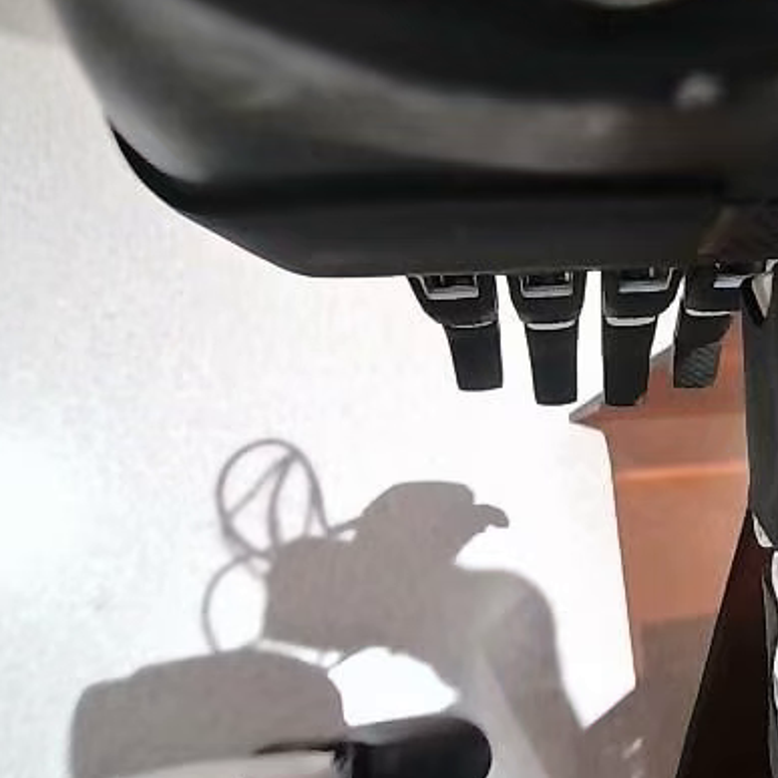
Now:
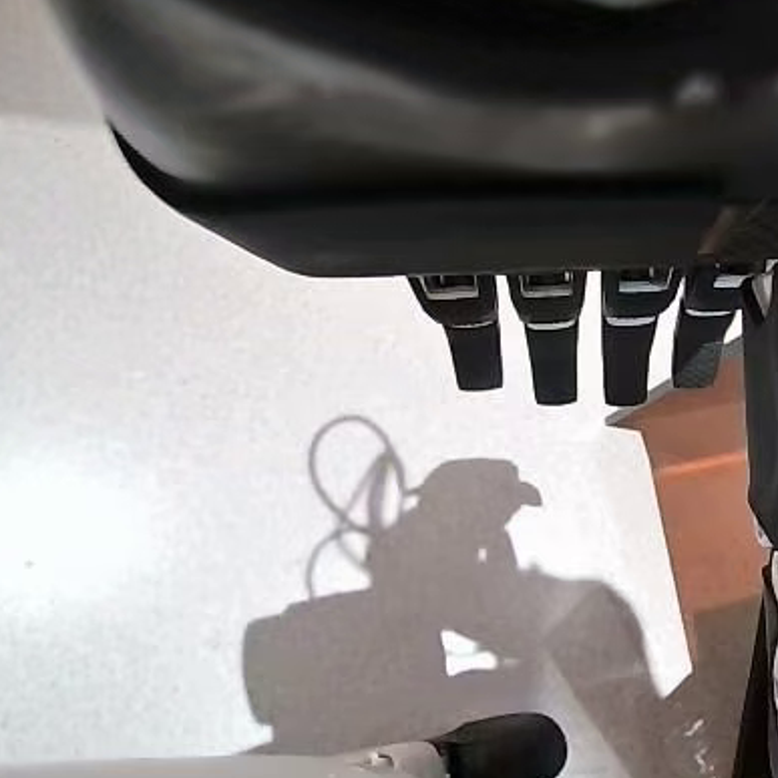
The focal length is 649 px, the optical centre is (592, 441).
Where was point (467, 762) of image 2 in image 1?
[375, 767]
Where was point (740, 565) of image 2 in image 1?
[697, 577]
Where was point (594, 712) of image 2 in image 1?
[525, 722]
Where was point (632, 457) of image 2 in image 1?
[593, 461]
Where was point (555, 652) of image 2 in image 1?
[490, 653]
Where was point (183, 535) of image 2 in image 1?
[84, 477]
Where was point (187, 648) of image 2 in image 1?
[69, 604]
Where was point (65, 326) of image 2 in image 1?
out of view
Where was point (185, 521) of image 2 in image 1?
[89, 462]
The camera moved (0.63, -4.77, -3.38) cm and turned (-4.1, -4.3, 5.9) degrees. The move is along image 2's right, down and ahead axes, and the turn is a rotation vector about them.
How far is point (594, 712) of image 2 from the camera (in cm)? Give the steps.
Same point in image 1: (525, 722)
Lens distortion: small
Without the rotation = (525, 722) rotated by (4.1, 4.3, -5.9) degrees = (601, 670)
Shift in y = 670 - 712 = -42 px
Pixels from centre = 670 - 441 = 229 px
Depth = (focal length * move down - pixels from centre * move ahead) / shift = (649 * (-4.77) - 229 * (-3.38)) / (-42) = (-3095.73 - (-774.02)) / (-42) = -2321.71 / (-42) = 55.3 cm
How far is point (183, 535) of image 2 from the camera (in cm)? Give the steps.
Same point in image 1: (84, 477)
Lens distortion: small
Without the rotation = (84, 477) rotated by (4.1, 4.3, -5.9) degrees = (164, 477)
Shift in y = 477 - 535 = -58 px
Pixels from centre = 477 - 441 = 36 px
Depth = (focal length * move down - pixels from centre * move ahead) / shift = (649 * (-4.77) - 36 * (-3.38)) / (-58) = (-3095.73 - (-121.68)) / (-58) = -2974.05 / (-58) = 51.3 cm
